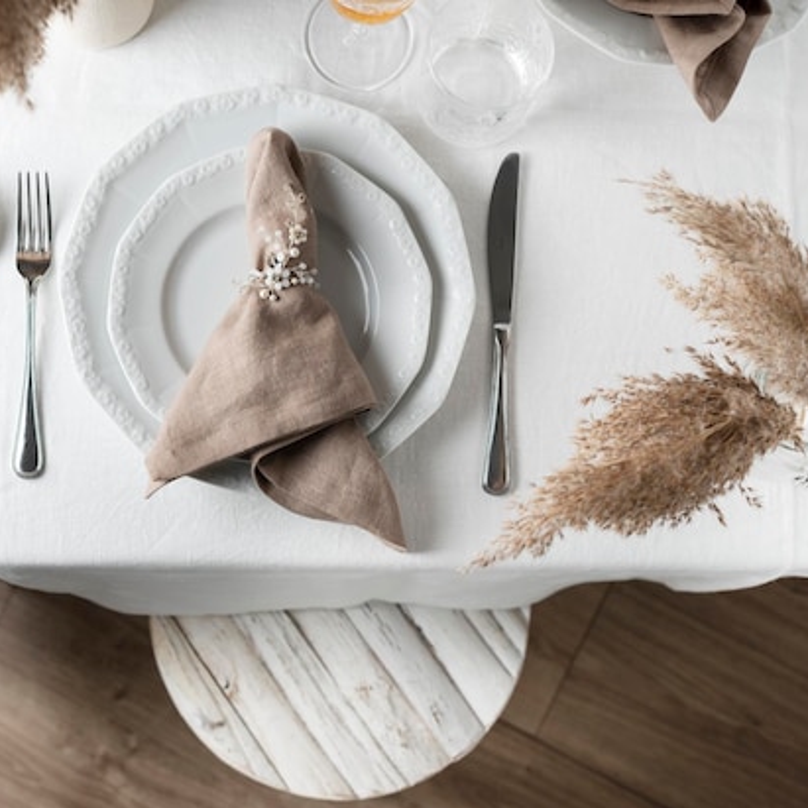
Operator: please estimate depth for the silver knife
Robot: Roughly 114.7 cm.
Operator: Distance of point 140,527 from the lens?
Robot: Roughly 113.0 cm.
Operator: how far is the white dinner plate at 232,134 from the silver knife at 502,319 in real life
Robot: Roughly 21.7 cm.
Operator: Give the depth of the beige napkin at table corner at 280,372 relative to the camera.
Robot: Roughly 106.7 cm.
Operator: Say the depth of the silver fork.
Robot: Roughly 114.7 cm.
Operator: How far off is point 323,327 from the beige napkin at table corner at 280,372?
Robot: Roughly 4.0 cm.
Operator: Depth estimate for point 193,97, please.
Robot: Roughly 117.5 cm.
